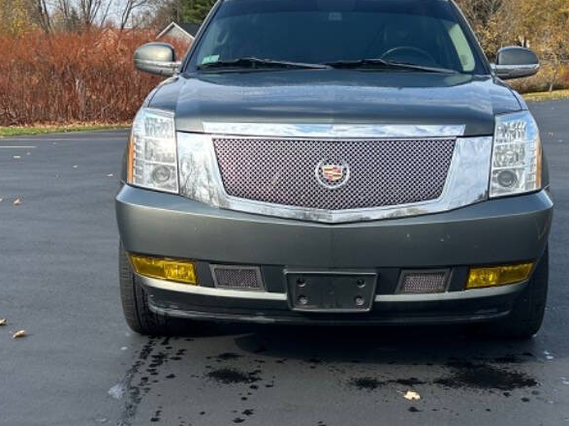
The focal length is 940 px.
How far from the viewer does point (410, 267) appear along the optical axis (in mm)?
3884

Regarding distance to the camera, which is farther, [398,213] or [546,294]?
[546,294]

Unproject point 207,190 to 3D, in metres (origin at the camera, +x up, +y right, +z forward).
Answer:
(0.10, -0.32, 4.01)

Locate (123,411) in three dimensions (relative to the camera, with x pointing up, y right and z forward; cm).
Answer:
(-82, -66, 394)

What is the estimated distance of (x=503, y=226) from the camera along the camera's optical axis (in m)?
3.95

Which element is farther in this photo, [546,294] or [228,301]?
[546,294]

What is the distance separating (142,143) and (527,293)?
1966mm

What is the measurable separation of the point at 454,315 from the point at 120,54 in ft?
77.8

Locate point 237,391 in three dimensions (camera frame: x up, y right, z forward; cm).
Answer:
(-78, -21, 415)

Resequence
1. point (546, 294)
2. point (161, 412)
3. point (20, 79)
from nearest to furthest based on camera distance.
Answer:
point (161, 412) < point (546, 294) < point (20, 79)

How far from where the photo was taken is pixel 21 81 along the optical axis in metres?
25.6

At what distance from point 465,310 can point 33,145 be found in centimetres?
1550

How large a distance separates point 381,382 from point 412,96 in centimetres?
131

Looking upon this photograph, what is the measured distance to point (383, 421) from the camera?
3.78m

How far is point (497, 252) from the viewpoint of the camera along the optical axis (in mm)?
3948

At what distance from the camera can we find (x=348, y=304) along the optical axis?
3896 millimetres

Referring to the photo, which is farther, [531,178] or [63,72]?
[63,72]

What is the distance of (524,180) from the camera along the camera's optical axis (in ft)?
13.6

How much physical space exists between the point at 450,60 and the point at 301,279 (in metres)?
2.11

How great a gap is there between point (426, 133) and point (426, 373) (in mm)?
1163

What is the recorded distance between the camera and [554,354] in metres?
4.65

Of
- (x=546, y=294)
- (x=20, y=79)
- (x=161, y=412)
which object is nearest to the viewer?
(x=161, y=412)

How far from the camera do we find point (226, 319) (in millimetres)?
4120
